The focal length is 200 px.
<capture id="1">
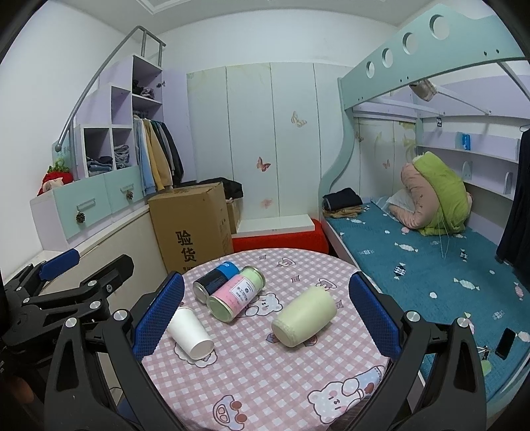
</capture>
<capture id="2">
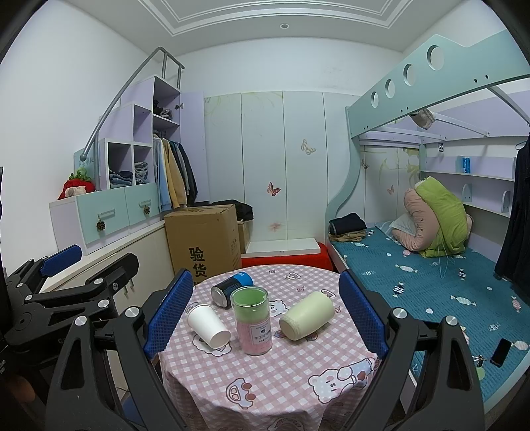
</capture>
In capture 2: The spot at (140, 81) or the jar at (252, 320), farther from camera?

spot at (140, 81)

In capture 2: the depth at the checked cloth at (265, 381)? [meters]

0.27

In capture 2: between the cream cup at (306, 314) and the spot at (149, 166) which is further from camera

spot at (149, 166)

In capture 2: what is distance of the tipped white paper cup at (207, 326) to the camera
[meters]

0.36

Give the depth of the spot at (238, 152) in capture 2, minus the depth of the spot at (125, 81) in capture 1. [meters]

0.85

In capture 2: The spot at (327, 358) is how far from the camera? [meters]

0.30

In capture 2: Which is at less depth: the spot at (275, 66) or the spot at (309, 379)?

spot at (309, 379)

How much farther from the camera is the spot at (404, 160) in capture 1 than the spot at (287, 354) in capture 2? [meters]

1.35

